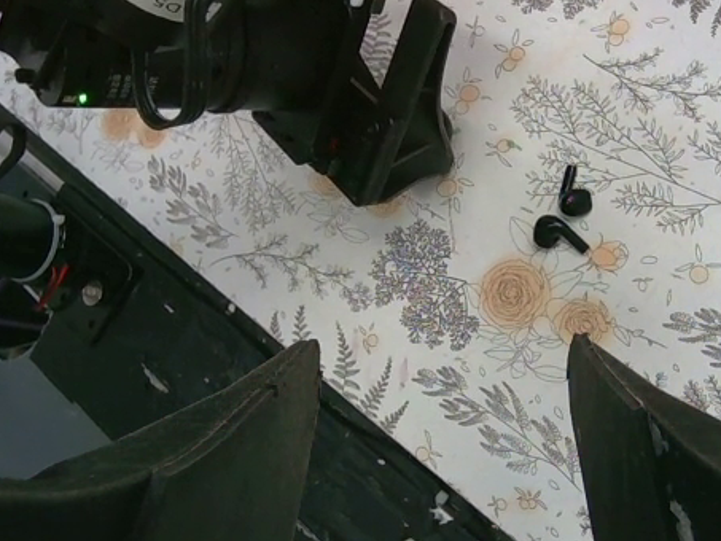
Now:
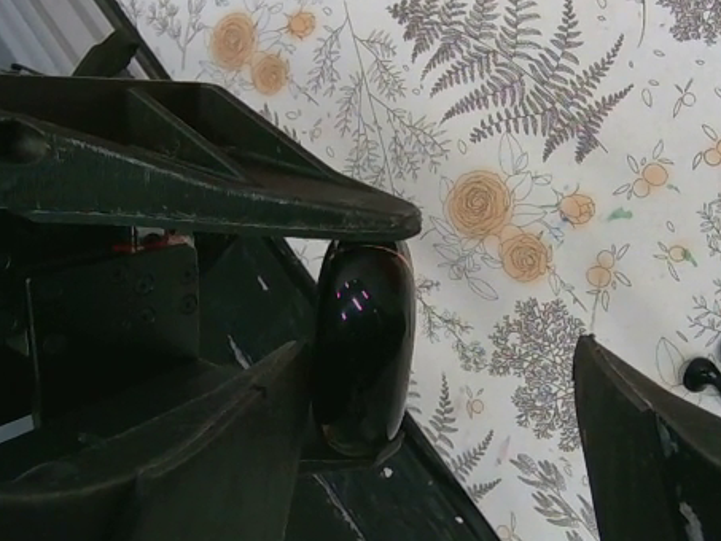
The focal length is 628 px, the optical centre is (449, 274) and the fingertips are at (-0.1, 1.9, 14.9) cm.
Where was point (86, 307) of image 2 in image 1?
out of view
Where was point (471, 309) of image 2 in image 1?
[349, 256]
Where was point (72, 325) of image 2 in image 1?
out of view
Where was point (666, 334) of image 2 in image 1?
[513, 213]
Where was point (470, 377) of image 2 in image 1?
[360, 316]
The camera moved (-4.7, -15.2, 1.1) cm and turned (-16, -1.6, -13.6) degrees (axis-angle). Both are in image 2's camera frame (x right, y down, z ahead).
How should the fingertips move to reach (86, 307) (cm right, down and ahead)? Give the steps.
Same point in image 1: out of view, so can't triangulate
Estimated depth ≈ 16.3 cm
Right of the camera = (x − centre x) × depth ÷ focal length = (86 − 449) × 16.3 ÷ 628 = -9.4 cm
Down from the camera = (y − centre y) × depth ÷ focal length = (307 − 274) × 16.3 ÷ 628 = 0.9 cm
Offset = (right, down, depth) − fingertips = (-9.4, 0.9, 16.3) − (-0.1, 1.9, 14.9) = (-9.3, -1.0, 1.4) cm
Between the fingers? no
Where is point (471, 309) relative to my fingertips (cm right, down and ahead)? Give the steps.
Same point in image 1: (349, 256)
Lens distortion: small
With the camera's turn undone = (349, 256) rotated by (16, 1.6, 13.6) degrees = (391, 54)
Shift in y = 54 − 309 = -255 px
Pixels from centre = 54 − 274 = -220 px
Depth = (focal length × move down − pixels from centre × move ahead) ÷ shift = (628 × (-15.2) − (-220) × 1.1) ÷ (-255) = (-9545.6 − (-242)) ÷ (-255) = -9303.6 ÷ (-255) = 36.5 cm
Right of the camera = (x − centre x) × depth ÷ focal length = (471 − 449) × 36.5 ÷ 628 = 1.3 cm
Down from the camera = (y − centre y) × depth ÷ focal length = (309 − 274) × 36.5 ÷ 628 = 2.0 cm
Offset = (right, down, depth) − fingertips = (1.3, 2.0, 36.5) − (-0.1, 1.9, 14.9) = (1.4, 0.1, 21.6) cm
Between the fingers? no
